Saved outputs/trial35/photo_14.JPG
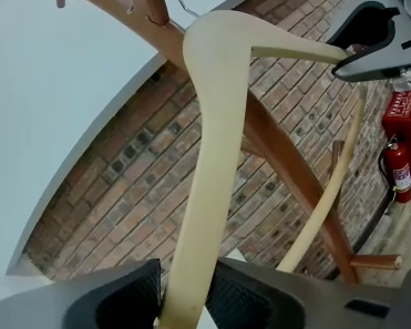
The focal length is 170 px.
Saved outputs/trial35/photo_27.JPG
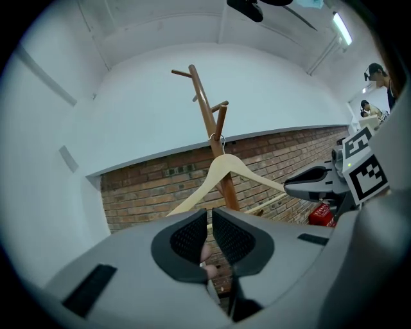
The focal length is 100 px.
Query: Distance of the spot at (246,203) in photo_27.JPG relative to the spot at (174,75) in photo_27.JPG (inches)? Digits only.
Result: 48.3
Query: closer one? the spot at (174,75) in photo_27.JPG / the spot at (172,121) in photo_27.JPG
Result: spot at (172,121) in photo_27.JPG
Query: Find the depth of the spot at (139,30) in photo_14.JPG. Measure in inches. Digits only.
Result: 5.2
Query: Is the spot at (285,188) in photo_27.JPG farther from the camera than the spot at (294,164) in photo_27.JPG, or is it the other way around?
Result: spot at (294,164) in photo_27.JPG
